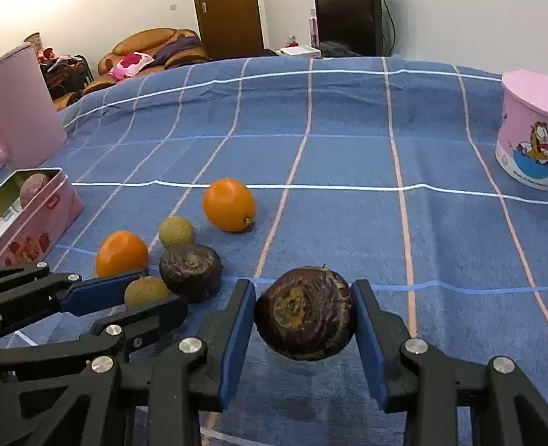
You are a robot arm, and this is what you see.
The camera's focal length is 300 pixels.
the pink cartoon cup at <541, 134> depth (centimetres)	16.4
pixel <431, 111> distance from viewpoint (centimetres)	28.0
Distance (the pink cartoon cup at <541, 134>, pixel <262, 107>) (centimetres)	29.7
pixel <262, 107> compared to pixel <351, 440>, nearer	pixel <351, 440>
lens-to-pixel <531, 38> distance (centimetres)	55.1
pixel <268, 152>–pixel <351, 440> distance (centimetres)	25.1
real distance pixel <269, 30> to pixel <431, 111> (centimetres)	428.6
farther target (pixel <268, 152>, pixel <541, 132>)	pixel <268, 152>
